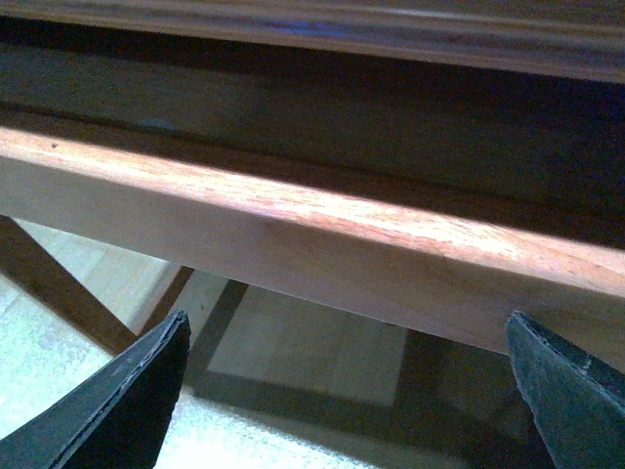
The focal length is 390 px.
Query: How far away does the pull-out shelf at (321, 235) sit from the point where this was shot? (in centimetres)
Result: 10.6 cm
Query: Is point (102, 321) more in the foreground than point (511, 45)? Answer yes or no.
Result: no
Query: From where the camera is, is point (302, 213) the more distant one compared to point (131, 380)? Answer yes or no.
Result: yes
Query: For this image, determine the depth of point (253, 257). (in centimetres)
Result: 12.6 cm
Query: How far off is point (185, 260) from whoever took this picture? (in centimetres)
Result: 14.3 cm
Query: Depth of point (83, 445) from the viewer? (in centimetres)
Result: 6.1 cm
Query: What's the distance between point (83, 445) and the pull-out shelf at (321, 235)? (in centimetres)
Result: 6.8 cm
